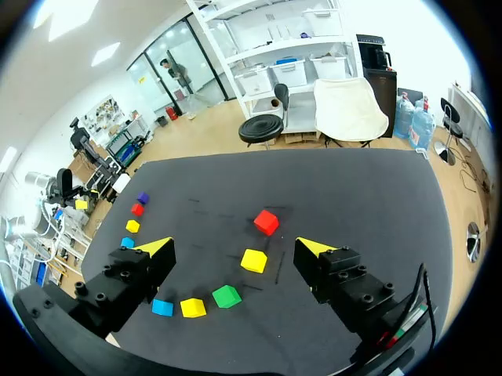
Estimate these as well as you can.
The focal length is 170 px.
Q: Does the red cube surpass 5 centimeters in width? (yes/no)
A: no
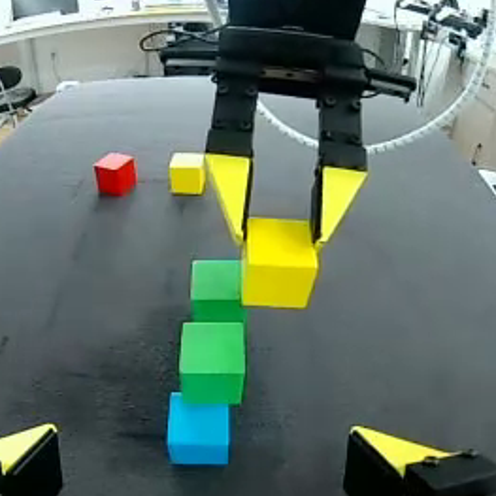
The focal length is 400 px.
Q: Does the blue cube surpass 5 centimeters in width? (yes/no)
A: no
